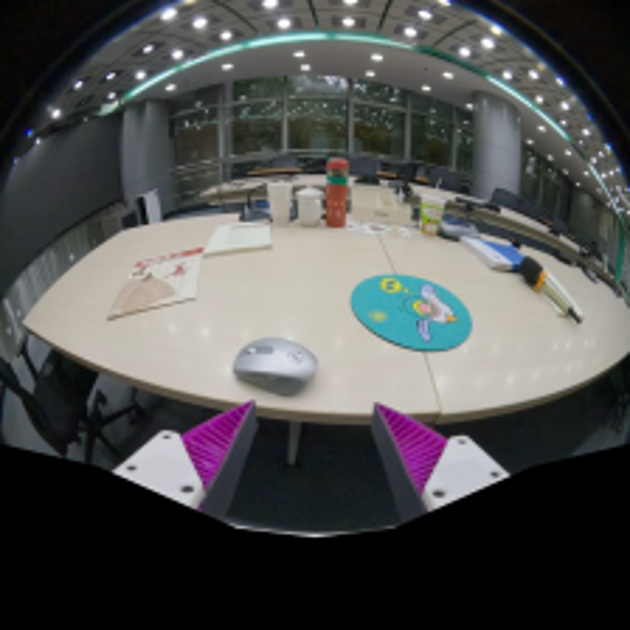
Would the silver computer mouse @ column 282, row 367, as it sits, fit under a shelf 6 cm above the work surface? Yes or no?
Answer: yes
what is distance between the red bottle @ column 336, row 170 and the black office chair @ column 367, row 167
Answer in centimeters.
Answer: 258.1
